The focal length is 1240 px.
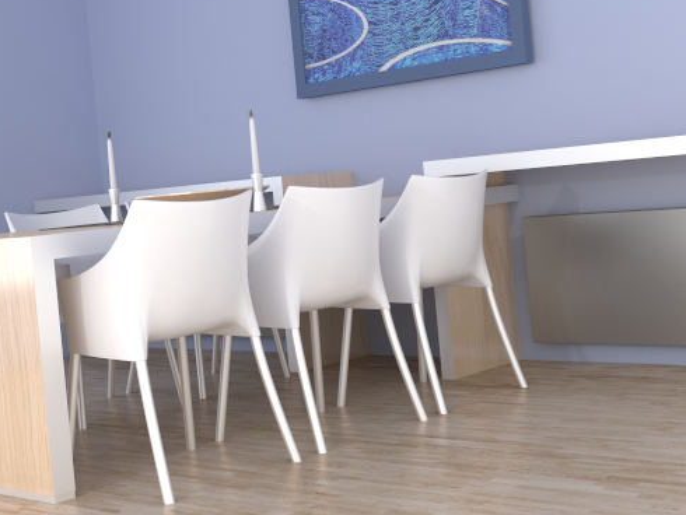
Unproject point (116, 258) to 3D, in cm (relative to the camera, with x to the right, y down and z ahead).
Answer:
(-60, 0, 332)

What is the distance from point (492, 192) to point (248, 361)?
1.55 meters

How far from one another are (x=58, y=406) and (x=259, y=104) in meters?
2.87

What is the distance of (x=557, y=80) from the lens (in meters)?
4.86

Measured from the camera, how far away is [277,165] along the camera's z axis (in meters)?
5.92

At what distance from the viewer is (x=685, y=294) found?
4.52m

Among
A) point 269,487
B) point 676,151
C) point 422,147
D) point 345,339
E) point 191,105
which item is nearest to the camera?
point 269,487

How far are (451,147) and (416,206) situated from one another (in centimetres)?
113

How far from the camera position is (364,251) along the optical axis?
3.92 metres

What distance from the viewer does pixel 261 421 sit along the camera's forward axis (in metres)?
4.26

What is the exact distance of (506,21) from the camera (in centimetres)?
491

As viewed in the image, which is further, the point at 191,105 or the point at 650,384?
the point at 191,105

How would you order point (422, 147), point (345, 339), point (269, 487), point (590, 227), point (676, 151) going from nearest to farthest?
point (269, 487)
point (676, 151)
point (345, 339)
point (590, 227)
point (422, 147)

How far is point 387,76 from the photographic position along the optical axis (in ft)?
17.5

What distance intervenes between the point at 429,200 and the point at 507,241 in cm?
98

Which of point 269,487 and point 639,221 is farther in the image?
point 639,221

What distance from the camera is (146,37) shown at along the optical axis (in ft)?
21.2

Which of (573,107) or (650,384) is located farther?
(573,107)

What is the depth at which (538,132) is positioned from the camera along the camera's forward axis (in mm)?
4949

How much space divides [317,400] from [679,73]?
177 centimetres

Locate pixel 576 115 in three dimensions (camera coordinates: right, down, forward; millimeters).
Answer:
(907, -554, 4825)

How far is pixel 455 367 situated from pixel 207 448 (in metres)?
1.25

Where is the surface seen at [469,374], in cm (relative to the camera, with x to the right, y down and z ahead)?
(49, 45, 485)
